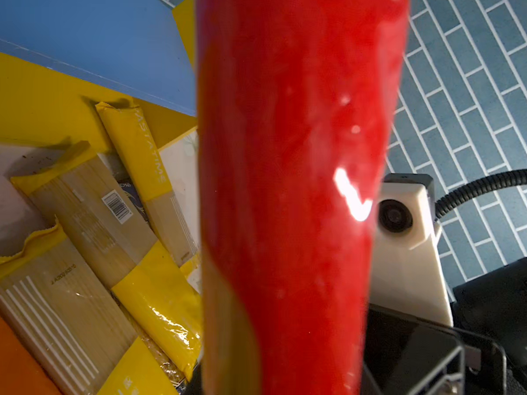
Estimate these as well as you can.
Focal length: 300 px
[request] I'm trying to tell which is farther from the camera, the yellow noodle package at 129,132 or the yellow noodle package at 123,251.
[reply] The yellow noodle package at 129,132 is more distant.
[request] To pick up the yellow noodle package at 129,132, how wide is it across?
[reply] I'd say 53 millimetres.
